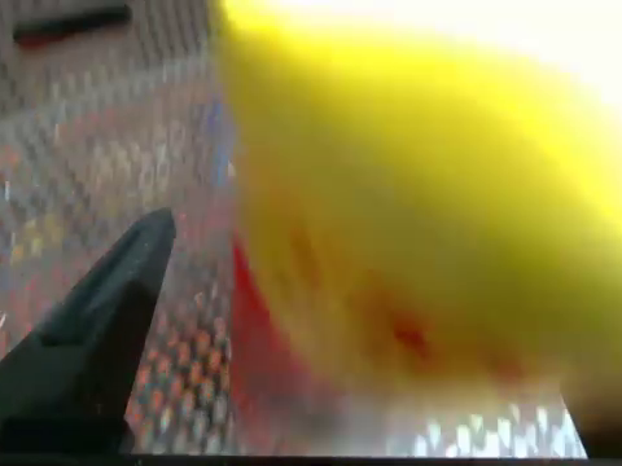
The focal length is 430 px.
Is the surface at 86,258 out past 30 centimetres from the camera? no
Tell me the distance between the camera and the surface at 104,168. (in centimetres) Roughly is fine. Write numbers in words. twenty-six centimetres
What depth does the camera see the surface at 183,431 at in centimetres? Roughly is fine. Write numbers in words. twenty centimetres
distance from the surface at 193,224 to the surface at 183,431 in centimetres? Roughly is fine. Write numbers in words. eleven centimetres
